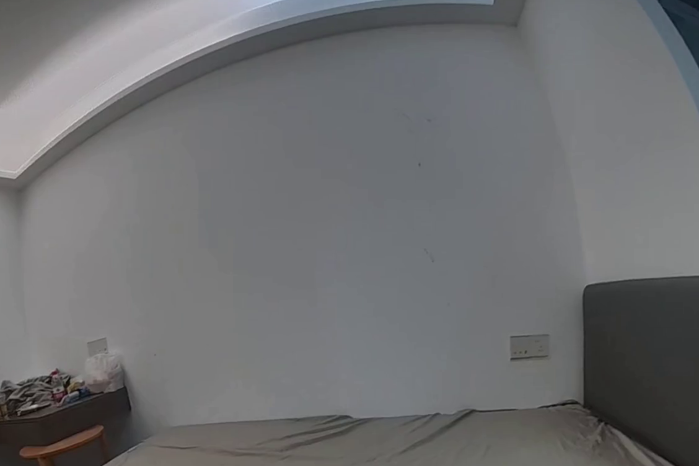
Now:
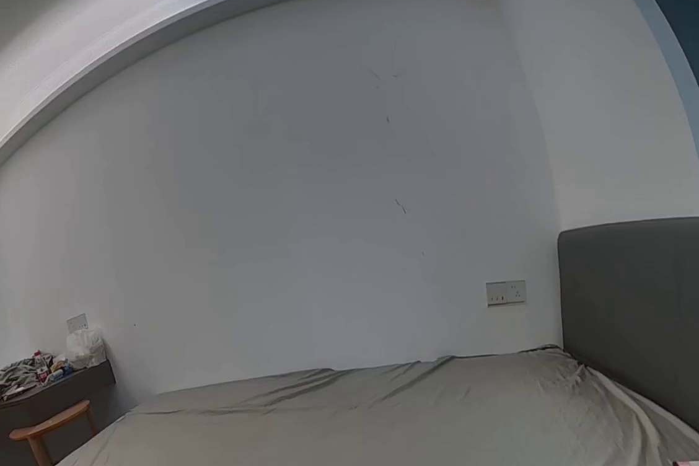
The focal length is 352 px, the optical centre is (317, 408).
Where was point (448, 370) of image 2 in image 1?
[468, 424]
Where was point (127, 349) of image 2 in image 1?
[146, 378]
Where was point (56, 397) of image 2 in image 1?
[70, 419]
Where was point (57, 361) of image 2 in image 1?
[74, 382]
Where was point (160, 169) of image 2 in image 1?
[190, 201]
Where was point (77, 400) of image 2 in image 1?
[91, 425]
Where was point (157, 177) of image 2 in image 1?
[187, 209]
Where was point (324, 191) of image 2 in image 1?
[352, 236]
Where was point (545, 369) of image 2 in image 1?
[566, 426]
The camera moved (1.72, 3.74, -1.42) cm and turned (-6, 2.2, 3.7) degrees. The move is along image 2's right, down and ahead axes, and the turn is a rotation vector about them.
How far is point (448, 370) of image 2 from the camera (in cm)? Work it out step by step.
In image 1: (468, 424)
Lens distortion: too large to triangulate
Depth ~ 126.5 cm
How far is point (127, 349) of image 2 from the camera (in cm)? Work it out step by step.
In image 1: (146, 378)
Lens distortion: too large to triangulate
Depth ~ 170.3 cm
